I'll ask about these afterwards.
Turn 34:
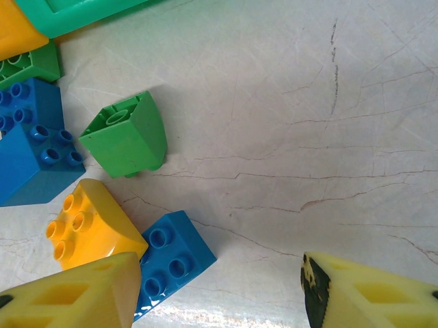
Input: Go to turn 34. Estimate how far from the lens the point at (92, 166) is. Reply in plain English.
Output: Around 16.7 cm.
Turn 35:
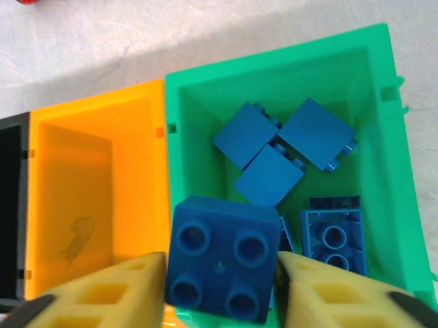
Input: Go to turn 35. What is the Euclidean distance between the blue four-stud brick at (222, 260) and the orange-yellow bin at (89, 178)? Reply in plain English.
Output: It comes to 20.3 cm.
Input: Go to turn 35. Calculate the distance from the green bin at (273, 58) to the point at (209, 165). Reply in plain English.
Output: They're about 8.3 cm apart.
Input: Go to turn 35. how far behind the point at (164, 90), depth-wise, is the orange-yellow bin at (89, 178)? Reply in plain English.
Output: Depth difference is 7.7 cm.
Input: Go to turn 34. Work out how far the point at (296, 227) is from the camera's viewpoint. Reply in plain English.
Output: 12.6 cm or so.
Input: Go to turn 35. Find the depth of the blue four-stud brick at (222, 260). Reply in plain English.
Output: It's roughly 7.8 cm from the lens.
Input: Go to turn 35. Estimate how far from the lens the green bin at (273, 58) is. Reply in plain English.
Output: Its depth is about 14.3 cm.
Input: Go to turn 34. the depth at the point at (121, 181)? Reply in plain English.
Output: 15.9 cm or so.
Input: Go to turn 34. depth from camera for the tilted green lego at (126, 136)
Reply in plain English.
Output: It's roughly 12.8 cm from the lens.
